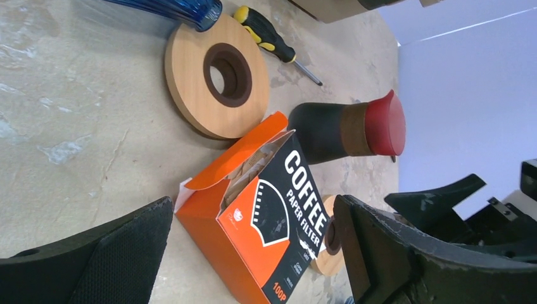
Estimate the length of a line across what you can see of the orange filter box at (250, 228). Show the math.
Physical span ≈ 14.1 cm
Opposite edges: (208, 259), (313, 183)
Span in pixels = √((313 - 208)² + (259 - 183)²) = 130 px
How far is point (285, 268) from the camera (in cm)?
26.9
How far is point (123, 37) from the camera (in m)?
0.212
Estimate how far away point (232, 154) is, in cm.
22.5
